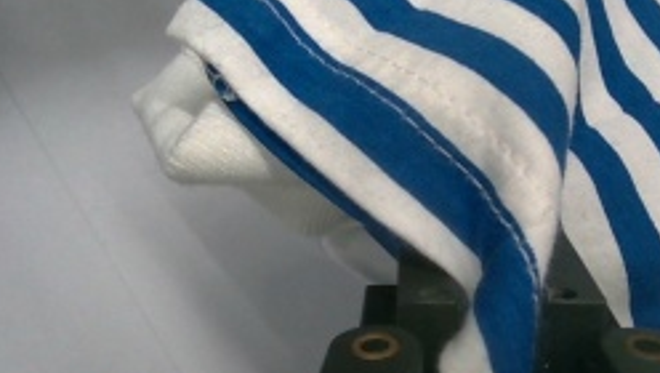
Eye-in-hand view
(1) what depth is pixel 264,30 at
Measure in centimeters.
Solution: 9.8 cm
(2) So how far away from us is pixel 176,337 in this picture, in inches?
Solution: 7.4 in
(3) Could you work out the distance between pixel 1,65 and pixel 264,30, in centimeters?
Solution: 19.6 cm
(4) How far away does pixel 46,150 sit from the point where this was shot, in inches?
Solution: 9.1 in
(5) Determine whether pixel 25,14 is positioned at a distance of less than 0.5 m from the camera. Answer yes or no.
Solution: Yes
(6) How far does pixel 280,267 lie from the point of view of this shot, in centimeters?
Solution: 19.4 cm
